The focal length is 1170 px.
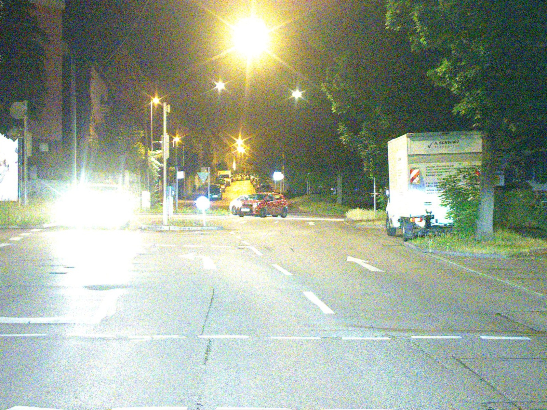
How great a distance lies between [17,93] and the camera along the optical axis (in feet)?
162

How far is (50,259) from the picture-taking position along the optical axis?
76.7 ft

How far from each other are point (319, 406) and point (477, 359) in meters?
2.73

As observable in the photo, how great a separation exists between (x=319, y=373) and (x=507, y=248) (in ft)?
55.2

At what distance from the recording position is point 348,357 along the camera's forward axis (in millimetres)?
10670

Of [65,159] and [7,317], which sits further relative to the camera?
[65,159]

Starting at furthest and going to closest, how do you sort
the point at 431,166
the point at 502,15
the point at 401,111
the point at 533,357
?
the point at 401,111 > the point at 431,166 > the point at 502,15 > the point at 533,357

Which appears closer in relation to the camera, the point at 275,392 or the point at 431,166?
the point at 275,392

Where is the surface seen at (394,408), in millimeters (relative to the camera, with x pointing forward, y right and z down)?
(8301, 851, 1430)

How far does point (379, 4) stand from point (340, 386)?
130 feet

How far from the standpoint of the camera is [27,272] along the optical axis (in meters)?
20.0

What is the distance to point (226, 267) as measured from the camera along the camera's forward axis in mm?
21680

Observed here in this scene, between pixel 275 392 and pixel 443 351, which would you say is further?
pixel 443 351

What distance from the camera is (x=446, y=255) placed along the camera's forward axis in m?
26.9

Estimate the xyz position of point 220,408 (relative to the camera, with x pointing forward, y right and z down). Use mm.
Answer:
(8169, -368, 1409)

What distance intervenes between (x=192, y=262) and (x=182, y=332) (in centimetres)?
1065

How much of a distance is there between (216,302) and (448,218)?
1757 cm

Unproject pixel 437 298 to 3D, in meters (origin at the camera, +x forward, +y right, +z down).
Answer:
(16.73, 2.33, 1.33)

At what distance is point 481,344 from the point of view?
1167cm

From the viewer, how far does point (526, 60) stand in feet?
87.9

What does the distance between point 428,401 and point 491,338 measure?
3.60 meters

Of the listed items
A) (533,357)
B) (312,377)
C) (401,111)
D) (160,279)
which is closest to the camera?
(312,377)

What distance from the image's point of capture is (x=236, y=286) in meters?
17.9
